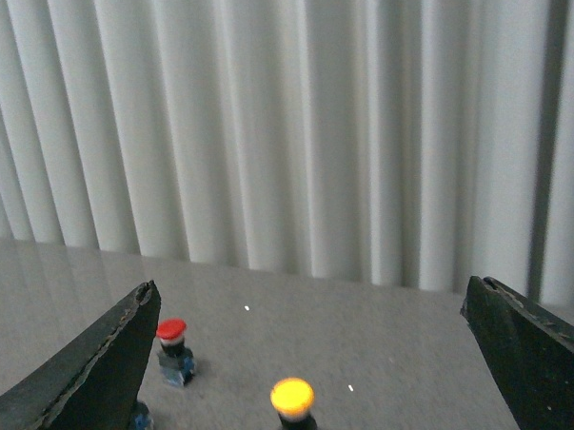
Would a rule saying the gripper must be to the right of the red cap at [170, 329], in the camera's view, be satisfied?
yes
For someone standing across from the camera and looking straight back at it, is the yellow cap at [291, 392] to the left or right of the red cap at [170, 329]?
left
